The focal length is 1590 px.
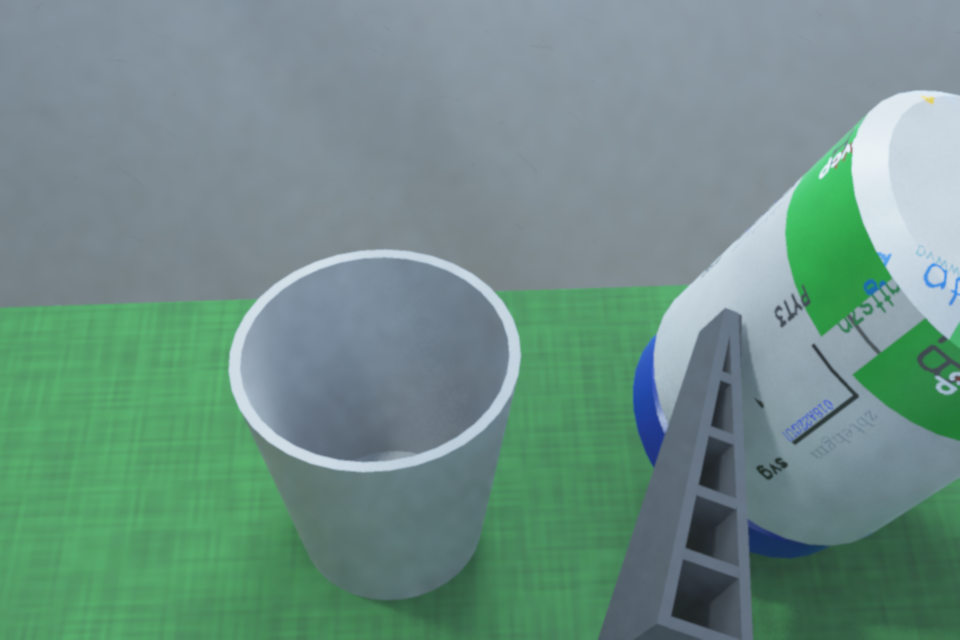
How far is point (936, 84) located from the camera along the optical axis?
824mm

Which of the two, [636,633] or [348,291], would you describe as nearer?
[636,633]

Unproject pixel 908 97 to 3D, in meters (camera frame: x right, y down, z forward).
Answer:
(0.109, -0.057, 0.404)

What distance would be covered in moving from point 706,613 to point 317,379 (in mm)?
162

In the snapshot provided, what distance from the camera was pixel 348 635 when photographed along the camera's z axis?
1.546 feet

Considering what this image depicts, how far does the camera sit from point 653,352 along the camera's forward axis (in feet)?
1.524

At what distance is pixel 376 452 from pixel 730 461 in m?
0.162

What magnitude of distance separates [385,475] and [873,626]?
0.160 m

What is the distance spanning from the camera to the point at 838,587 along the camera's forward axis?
479 mm

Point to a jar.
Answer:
(838, 334)

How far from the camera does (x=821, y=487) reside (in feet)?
1.371

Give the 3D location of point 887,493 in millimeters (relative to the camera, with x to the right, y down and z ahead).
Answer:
(107, 46, 417)

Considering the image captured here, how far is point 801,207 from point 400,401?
153mm

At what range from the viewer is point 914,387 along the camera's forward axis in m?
0.380

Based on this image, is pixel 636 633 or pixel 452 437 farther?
pixel 452 437

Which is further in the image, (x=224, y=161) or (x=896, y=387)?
(x=224, y=161)

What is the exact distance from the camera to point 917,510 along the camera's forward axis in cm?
49.7

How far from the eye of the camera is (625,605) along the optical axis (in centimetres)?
36.0
